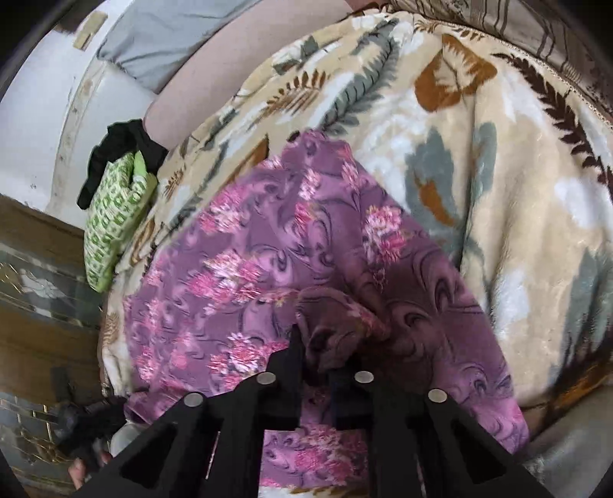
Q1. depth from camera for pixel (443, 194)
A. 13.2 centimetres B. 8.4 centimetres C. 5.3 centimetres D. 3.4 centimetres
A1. A

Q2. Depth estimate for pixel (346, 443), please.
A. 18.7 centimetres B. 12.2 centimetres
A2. B

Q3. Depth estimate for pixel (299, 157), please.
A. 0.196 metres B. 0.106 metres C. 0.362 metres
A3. A

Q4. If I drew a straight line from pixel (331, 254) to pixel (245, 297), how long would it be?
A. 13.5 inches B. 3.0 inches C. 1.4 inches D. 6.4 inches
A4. B

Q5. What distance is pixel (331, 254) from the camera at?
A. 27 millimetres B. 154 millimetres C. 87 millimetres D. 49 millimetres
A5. B

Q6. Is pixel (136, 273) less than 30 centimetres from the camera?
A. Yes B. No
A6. B

